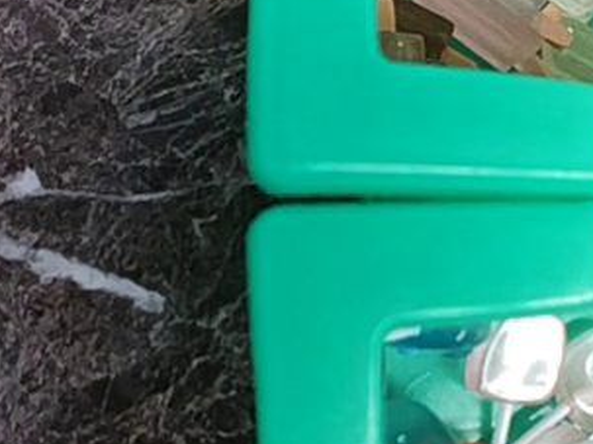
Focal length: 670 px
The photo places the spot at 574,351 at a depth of 5.2 inches.
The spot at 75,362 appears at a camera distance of 5.5 inches.
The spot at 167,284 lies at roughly 5.7 inches from the camera.
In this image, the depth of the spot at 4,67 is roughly 5.7 inches.
